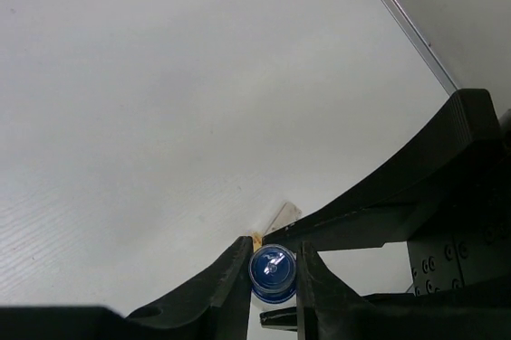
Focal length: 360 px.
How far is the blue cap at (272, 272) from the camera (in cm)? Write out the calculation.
True span ≈ 2.1 cm
Opposite edges: (272, 244), (272, 303)
Span in pixels = 303 − 244 = 59 px
Depth = focal length × true span ÷ span in pixels = 360 × 2.1 ÷ 59 = 12.8 cm
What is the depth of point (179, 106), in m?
0.374
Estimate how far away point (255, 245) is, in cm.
35.8
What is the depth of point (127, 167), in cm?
33.5
